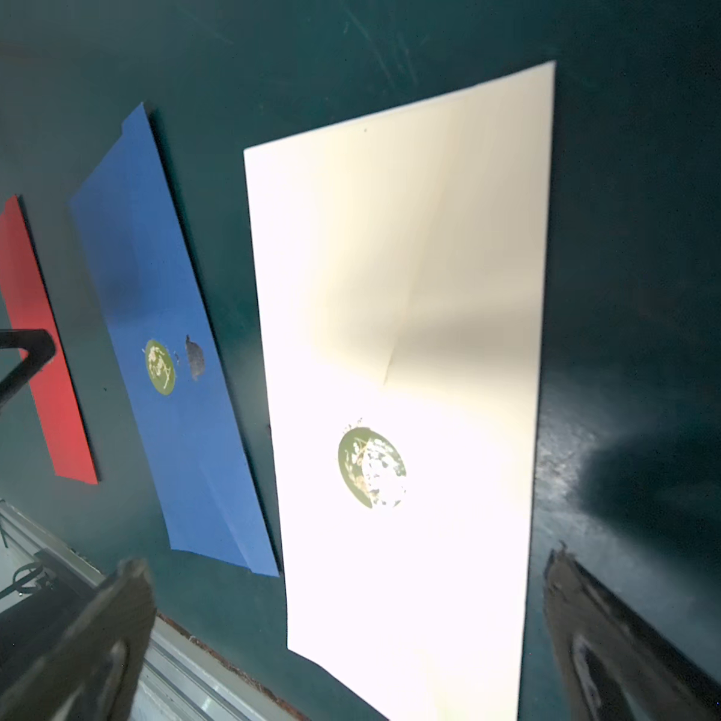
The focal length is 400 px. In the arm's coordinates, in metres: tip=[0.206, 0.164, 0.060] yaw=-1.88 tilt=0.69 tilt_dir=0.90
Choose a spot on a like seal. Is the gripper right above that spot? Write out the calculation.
Like seal: at (371, 467)
Where the gripper would land: (438, 486)
Gap right in the picture ~ -0.025 m
Gap up in the picture ~ -0.003 m
Picture right, in the arm's axes = (cos(yaw), sin(yaw)) = (cos(-1.88), sin(-1.88)) = (-0.304, -0.953)
Picture up, in the arm's axes = (-sin(yaw), cos(yaw)) = (0.953, -0.304)
Move = gap right * picture right + gap up * picture up = -0.025 * (-0.304, -0.953) + (-0.003) * (0.953, -0.304) = (0.005, 0.025) m
New position = tip + move = (0.206, 0.164) + (0.005, 0.025) = (0.211, 0.189) m
Length of the move = sqrt(0.005**2 + 0.025**2) = 0.025 m
Lined up (within 0.02 m)? 0.025 >= 0.02, so no
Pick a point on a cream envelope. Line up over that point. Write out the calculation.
Cream envelope: at (403, 281)
Where the gripper would land: (438, 486)
Gap right in the picture ~ -0.015 m
Gap up in the picture ~ 0.062 m
Picture right, in the arm's axes = (cos(yaw), sin(yaw)) = (cos(-1.88), sin(-1.88)) = (-0.304, -0.953)
Picture up, in the arm's axes = (-sin(yaw), cos(yaw)) = (0.953, -0.304)
Move = gap right * picture right + gap up * picture up = -0.015 * (-0.304, -0.953) + 0.062 * (0.953, -0.304) = (0.064, -0.005) m
New position = tip + move = (0.206, 0.164) + (0.064, -0.005) = (0.270, 0.159) m
Length of the move = sqrt(0.064**2 + (-0.005)**2) = 0.064 m
Lined up before the move (within 0.02 m)? 0.064 >= 0.02, so no
